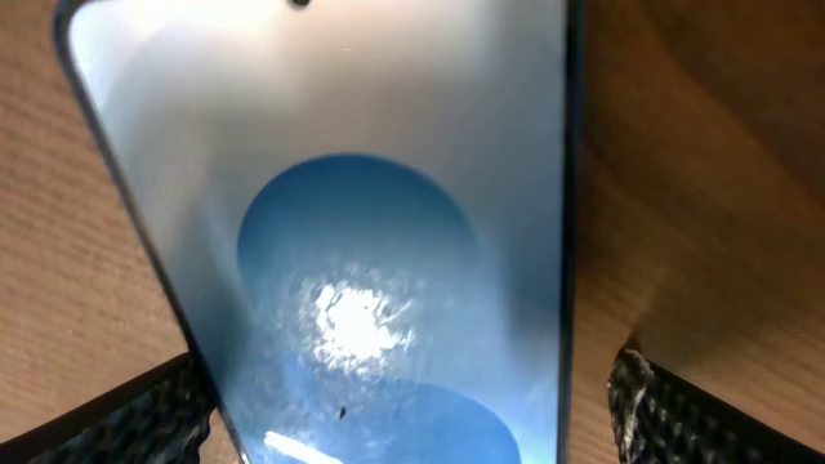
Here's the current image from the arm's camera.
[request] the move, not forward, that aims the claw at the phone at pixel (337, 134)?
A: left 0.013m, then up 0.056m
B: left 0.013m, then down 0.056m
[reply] A
